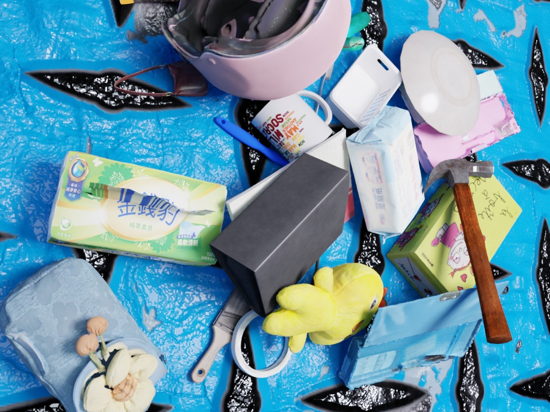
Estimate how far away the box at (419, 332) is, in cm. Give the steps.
Opposite edges: (344, 358), (481, 315)
Real size: about 20.9 cm
Apparent size = sqrt((481 - 344)^2 + (358 - 315)^2) = 144 px
Focal length: about 530 px
Depth = focal length * real size / apparent size = 530 * 20.9 / 144 = 76.9 cm
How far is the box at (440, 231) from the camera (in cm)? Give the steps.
Opposite edges: (496, 178), (417, 291)
Real size: about 22.6 cm
Apparent size = sqrt((496 - 417)^2 + (291 - 178)^2) = 138 px
Depth = focal length * real size / apparent size = 530 * 22.6 / 138 = 86.8 cm
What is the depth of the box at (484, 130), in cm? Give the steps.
Opposite edges: (415, 143), (507, 99)
Real size: about 17.9 cm
Apparent size = sqrt((507 - 415)^2 + (143 - 99)^2) = 102 px
Depth = focal length * real size / apparent size = 530 * 17.9 / 102 = 93.0 cm
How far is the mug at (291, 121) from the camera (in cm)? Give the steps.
Opposite edges: (272, 145), (321, 97)
Real size: about 9.8 cm
Apparent size = sqrt((321 - 272)^2 + (145 - 97)^2) = 69 px
Depth = focal length * real size / apparent size = 530 * 9.8 / 69 = 75.3 cm
